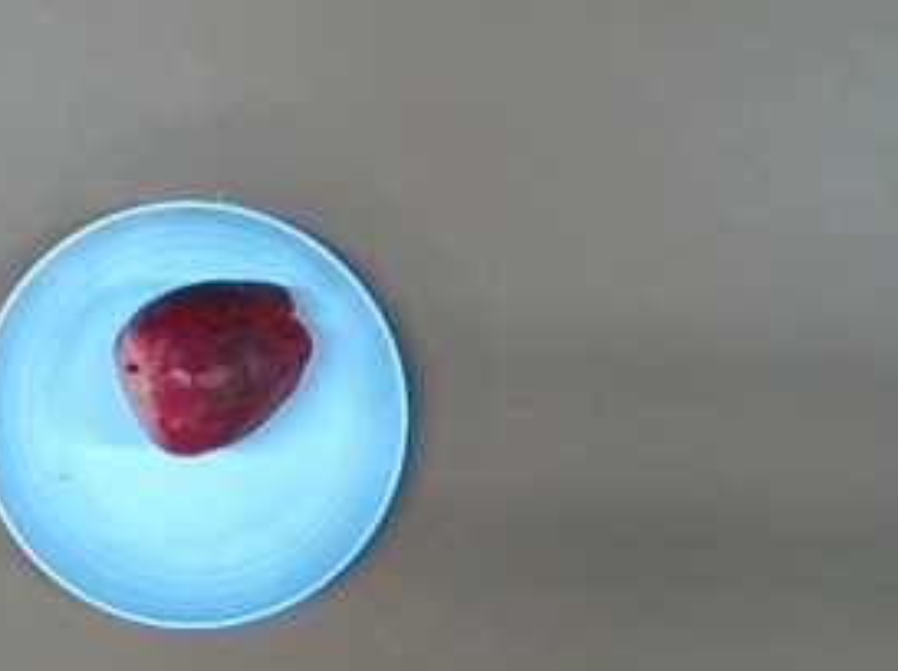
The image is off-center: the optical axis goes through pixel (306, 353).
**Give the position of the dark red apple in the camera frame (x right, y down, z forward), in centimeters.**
(-3.8, 0.2, 52.1)

